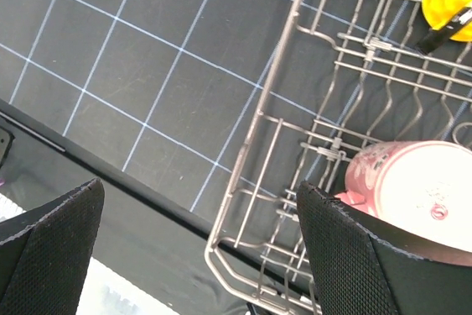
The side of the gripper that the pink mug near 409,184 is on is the right.
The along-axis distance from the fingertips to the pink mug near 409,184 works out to 0.056 m.
